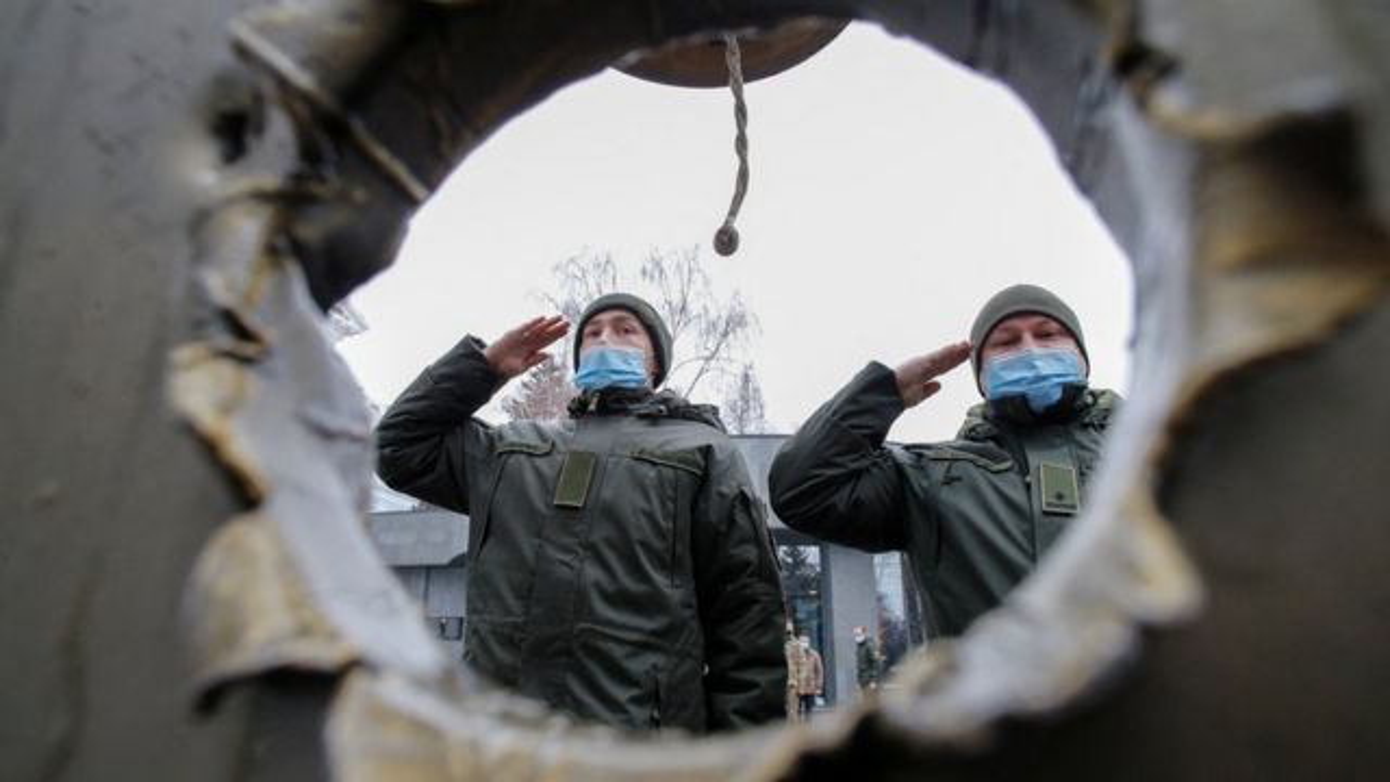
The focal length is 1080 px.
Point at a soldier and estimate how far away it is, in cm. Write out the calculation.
Position in the image: (600, 528)
Endpoints: (465, 337), (739, 724)
Apparent size = sqrt((739 - 465)**2 + (724 - 337)**2) = 474 px
True size ~ 83.4 cm
Depth = focal length * true size / apparent size = 1080 * 83.4 / 474 = 190.0 cm
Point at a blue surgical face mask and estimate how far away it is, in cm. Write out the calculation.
Position in the image: (1032, 376)
Endpoints: (982, 381), (1080, 370)
Apparent size = sqrt((1080 - 982)**2 + (381 - 370)**2) = 99 px
True size ~ 17.0 cm
Depth = focal length * true size / apparent size = 1080 * 17.0 / 99 = 185.5 cm
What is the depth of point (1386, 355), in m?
0.664
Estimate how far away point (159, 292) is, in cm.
80.8
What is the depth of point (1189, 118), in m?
0.654
